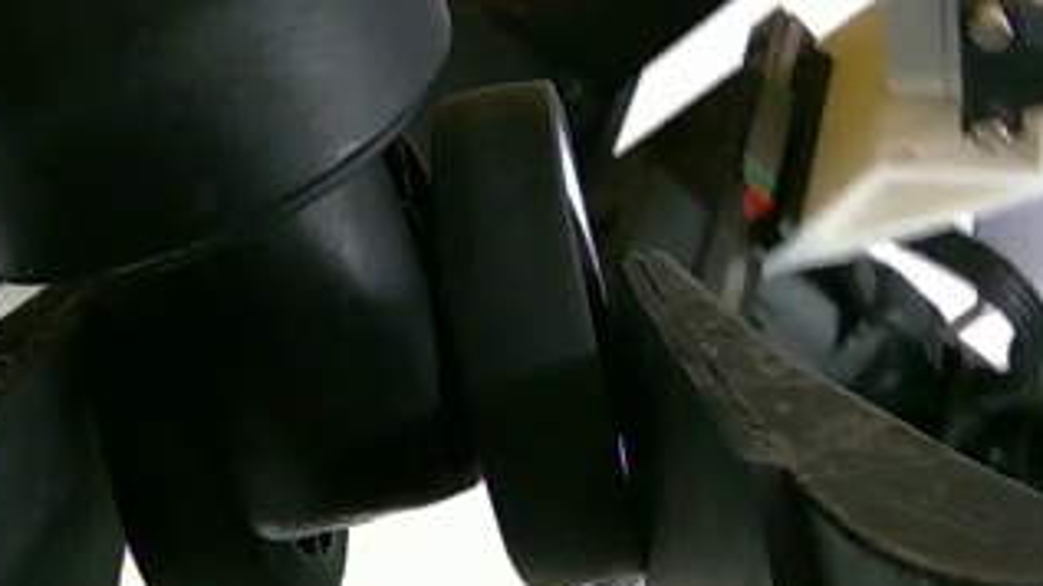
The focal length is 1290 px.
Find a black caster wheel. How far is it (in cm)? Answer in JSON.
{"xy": [518, 271], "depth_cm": 12.3}
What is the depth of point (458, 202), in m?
0.126
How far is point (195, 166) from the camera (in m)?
0.097
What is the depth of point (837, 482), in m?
0.078
